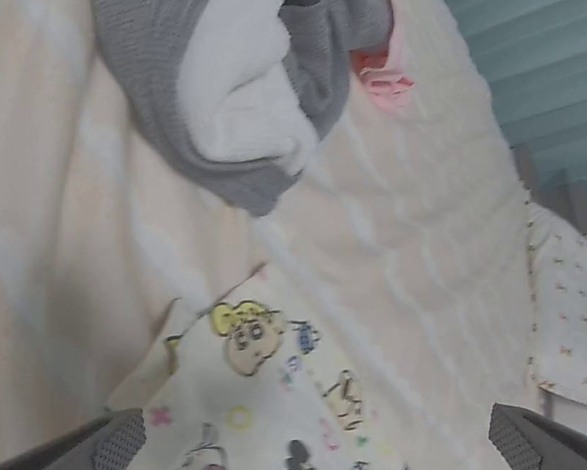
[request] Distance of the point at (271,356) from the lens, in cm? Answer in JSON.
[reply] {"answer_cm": 19.3}
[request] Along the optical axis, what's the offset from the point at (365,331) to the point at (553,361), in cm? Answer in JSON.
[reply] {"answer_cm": 49.0}
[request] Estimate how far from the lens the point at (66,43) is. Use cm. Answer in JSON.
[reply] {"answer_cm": 15.0}
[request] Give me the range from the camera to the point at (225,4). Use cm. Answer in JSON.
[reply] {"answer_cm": 14.5}
